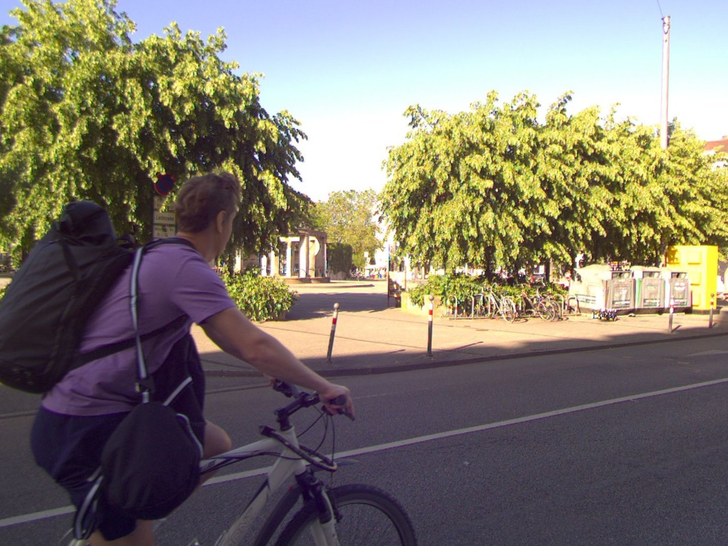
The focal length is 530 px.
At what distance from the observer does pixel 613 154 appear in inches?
707

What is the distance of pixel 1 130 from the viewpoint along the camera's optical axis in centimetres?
1191

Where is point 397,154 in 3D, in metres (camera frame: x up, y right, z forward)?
(3.90, 1.16, 17.95)

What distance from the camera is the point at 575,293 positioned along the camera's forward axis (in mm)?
17806

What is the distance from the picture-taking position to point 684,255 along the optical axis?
19923mm

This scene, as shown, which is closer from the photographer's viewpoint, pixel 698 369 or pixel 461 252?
pixel 698 369

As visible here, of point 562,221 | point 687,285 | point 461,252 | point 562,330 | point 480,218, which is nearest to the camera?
point 562,330

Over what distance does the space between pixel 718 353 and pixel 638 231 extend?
9.88 m

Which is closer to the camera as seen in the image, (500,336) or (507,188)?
(500,336)

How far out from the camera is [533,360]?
9.04 m

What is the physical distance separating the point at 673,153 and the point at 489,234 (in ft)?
32.4

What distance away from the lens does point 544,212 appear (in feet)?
57.5

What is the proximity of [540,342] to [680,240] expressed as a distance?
43.9 ft

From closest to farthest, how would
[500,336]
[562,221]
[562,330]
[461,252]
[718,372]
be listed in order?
[718,372] → [500,336] → [562,330] → [461,252] → [562,221]

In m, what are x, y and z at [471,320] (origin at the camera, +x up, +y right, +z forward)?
(-1.24, 2.97, 14.61)

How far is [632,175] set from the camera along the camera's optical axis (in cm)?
1840

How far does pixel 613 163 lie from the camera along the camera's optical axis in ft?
58.9

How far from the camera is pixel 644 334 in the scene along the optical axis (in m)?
12.8

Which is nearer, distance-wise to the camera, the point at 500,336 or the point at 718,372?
the point at 718,372

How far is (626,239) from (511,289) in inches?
228

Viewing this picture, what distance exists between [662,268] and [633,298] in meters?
2.00

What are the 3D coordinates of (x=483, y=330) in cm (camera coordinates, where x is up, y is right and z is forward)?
(-129, 279, 1236)

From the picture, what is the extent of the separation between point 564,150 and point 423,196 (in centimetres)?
521
